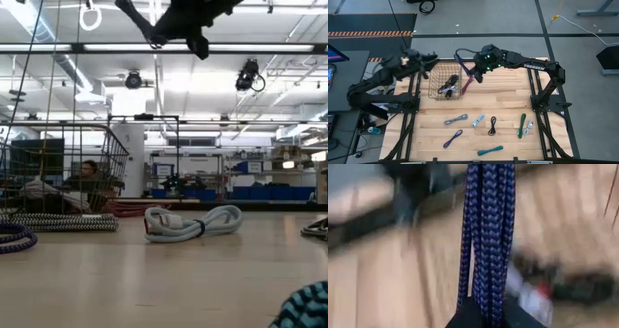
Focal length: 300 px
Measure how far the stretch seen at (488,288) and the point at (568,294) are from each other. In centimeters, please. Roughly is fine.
33cm.
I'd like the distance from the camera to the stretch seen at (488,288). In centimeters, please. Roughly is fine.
9cm.
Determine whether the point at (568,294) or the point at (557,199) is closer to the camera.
The point at (568,294).
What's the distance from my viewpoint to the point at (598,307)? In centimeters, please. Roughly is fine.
39cm.
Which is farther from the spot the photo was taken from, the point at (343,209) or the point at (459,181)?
The point at (343,209).
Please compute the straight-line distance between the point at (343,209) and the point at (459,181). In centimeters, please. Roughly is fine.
29cm.
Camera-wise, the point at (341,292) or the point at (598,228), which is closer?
The point at (598,228).
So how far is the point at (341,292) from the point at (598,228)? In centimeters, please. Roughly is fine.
45cm.
